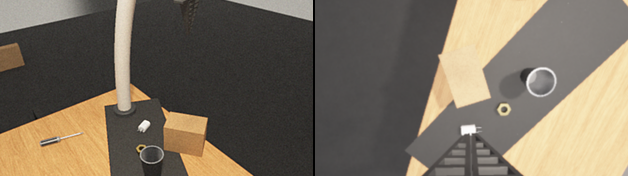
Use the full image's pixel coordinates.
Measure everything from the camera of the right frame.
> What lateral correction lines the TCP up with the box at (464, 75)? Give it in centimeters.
1.0 centimeters left to line up with the box at (464, 75).
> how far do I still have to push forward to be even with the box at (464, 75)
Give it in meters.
Approx. 0.293 meters.
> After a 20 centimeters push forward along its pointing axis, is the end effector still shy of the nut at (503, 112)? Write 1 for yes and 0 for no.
1
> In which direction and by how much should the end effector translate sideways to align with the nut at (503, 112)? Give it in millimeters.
95 millimeters right to line up with the nut at (503, 112).
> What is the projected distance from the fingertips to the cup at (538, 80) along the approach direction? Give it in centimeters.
36.7 centimeters forward.
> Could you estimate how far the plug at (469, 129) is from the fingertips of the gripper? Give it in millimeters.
400 millimeters away.
